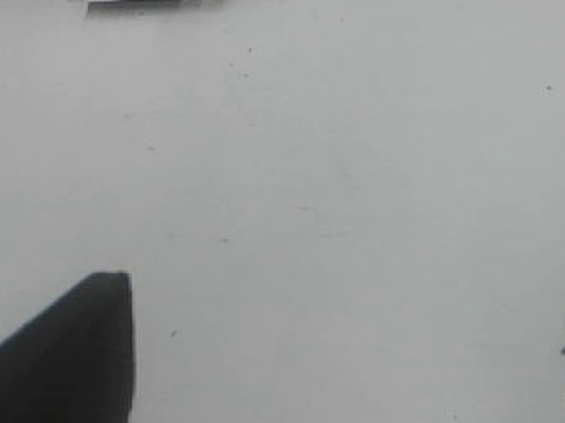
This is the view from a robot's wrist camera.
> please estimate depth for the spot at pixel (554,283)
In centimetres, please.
39.2 cm
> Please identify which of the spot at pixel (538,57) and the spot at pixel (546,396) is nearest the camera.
the spot at pixel (546,396)
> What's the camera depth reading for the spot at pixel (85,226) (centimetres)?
45.5 cm
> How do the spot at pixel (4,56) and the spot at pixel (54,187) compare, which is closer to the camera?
the spot at pixel (54,187)
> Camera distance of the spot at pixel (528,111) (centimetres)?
45.6 cm
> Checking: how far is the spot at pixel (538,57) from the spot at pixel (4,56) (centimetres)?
34.3 cm
